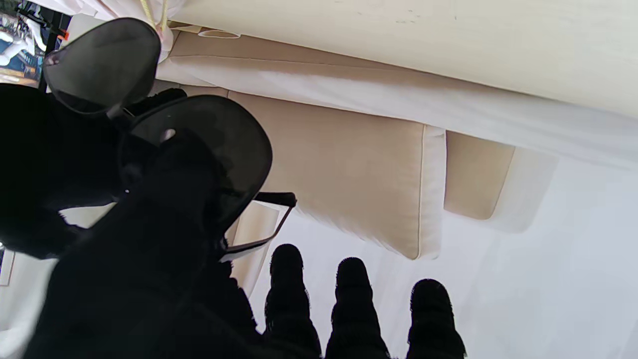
### I'd like the distance from the camera to the spot at x=586, y=339. I need it in centimeters.
About 36.4 cm

### What's farther from the viewpoint: the spot at x=534, y=60 or the spot at x=588, y=173?
The spot at x=588, y=173

### What's the length of the vector from the spot at x=588, y=173 to the spot at x=534, y=60? I need it in centimeters.
About 19.6 cm

### Say how far the spot at x=464, y=211 is from the spot at x=212, y=49. I need it in centimeters.
About 57.9 cm

